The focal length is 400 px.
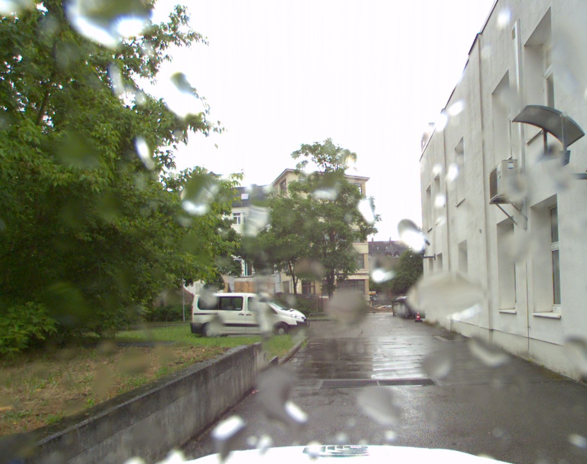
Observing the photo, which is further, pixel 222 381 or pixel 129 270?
pixel 129 270

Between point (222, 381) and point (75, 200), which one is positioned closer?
point (222, 381)

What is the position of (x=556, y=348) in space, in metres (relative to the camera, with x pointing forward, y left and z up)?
(6.93, -5.02, -2.15)

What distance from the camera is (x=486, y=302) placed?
420 inches

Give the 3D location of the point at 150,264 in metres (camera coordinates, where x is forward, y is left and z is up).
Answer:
(7.75, 2.65, -0.65)

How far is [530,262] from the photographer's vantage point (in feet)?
27.0

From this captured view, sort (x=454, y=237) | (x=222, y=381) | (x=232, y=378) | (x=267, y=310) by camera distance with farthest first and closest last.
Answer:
1. (x=267, y=310)
2. (x=454, y=237)
3. (x=232, y=378)
4. (x=222, y=381)

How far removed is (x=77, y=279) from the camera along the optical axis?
780 cm

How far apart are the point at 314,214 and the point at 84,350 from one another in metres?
27.6

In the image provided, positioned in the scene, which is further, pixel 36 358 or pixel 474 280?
pixel 474 280

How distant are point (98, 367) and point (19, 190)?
2.51 metres

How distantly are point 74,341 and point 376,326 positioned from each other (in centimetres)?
1408

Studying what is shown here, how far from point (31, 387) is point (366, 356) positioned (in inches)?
314

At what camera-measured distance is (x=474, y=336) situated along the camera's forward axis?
12098 mm

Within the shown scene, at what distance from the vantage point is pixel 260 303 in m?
16.2

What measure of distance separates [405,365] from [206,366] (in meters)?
5.21

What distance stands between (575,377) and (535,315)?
1804 mm

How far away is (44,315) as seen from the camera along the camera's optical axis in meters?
5.53

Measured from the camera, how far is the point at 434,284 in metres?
18.3

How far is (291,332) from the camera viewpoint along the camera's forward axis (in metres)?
14.8

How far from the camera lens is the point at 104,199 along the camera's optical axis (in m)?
6.88

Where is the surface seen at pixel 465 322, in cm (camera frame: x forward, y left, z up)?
(1314, -601, -310)

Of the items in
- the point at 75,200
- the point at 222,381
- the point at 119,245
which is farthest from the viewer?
the point at 119,245
